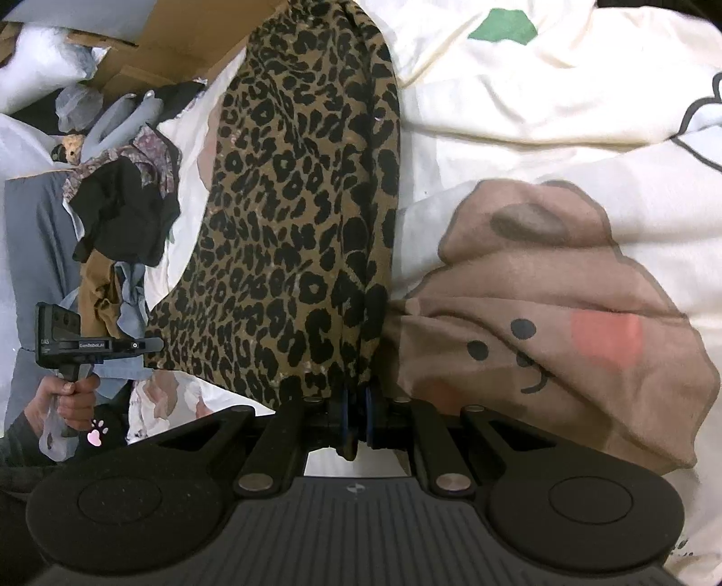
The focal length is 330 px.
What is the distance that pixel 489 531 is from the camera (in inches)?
1.67

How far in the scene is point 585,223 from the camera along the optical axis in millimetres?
108

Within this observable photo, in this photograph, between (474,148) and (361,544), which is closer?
(361,544)

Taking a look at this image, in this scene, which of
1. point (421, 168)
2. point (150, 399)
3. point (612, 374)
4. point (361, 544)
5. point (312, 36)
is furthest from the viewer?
point (150, 399)

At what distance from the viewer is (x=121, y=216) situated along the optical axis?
1.921ft

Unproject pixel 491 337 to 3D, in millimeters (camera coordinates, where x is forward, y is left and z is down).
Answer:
(147, -62, 14)

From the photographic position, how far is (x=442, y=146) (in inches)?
6.81

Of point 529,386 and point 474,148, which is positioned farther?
point 474,148

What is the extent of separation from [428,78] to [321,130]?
8.6 centimetres

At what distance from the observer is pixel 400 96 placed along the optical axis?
19.4cm

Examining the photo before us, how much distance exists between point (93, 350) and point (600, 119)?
508 millimetres

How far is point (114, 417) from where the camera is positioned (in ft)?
2.249

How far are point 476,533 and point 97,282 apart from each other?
2.621ft

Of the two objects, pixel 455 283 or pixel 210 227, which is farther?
pixel 210 227

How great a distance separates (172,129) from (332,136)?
591 mm

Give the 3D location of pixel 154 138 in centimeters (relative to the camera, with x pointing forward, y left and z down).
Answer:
(54.8, 43.0, -35.9)

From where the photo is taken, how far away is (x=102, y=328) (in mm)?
596

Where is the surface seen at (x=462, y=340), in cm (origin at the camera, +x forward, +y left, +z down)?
(15.5, -5.0, 1.5)

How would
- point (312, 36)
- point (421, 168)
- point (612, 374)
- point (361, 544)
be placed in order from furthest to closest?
point (312, 36) → point (421, 168) → point (612, 374) → point (361, 544)

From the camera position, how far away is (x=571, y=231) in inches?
4.46

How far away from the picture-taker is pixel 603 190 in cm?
10.6

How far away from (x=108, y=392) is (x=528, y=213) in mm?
987
